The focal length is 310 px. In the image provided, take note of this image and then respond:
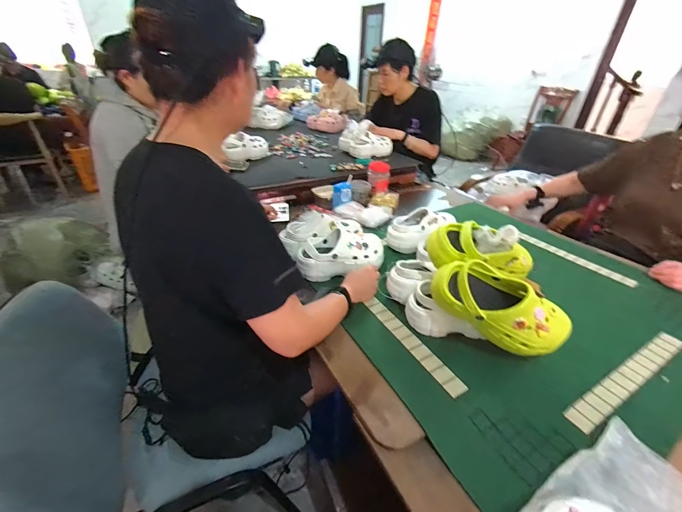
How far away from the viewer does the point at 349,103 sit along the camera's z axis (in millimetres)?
2112

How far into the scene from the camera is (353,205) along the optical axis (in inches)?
45.11

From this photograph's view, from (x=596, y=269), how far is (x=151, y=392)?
1199 mm

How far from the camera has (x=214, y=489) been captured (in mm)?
587

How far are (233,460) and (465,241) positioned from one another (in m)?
0.635

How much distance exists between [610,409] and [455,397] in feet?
0.853

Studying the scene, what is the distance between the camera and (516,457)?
0.477 metres

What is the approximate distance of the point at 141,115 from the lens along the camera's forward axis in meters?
1.133

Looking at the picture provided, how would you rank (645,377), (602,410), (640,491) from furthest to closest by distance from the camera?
1. (645,377)
2. (602,410)
3. (640,491)

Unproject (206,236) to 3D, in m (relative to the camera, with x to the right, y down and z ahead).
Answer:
(-0.280, -0.040, 0.650)

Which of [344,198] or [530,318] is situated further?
[344,198]

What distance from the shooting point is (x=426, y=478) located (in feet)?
1.484

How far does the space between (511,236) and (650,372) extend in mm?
365

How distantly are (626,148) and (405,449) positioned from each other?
4.092 ft

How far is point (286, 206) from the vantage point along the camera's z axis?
120.5 cm

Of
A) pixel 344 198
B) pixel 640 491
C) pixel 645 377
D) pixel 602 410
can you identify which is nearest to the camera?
pixel 640 491

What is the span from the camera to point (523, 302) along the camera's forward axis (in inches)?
21.18

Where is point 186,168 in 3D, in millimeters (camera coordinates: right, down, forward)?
(-265, -149, 538)

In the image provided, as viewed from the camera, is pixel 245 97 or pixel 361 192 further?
pixel 361 192

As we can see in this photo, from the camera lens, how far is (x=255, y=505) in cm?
92.9

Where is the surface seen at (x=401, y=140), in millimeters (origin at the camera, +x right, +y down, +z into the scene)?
(297, -571, 1549)

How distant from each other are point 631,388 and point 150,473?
938mm

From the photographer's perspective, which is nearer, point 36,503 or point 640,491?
point 640,491
